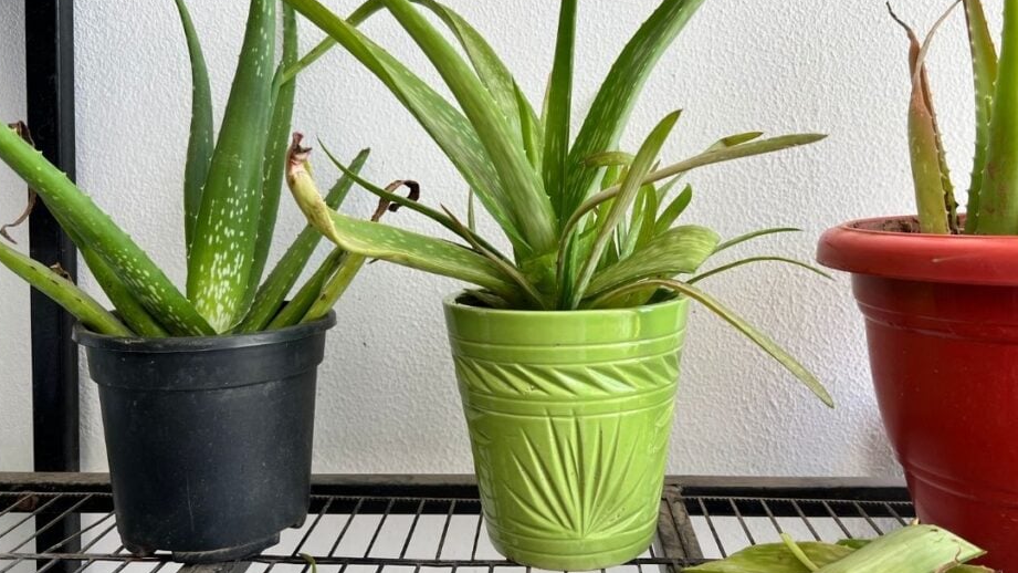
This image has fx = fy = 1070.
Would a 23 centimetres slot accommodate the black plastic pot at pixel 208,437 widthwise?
yes
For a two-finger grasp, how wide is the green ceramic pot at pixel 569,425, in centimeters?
That'd be about 13.9 centimetres.
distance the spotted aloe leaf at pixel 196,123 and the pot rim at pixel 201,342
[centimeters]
It comes to 15.7 centimetres.
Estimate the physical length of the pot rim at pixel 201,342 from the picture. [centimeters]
Probably 13.8 centimetres.
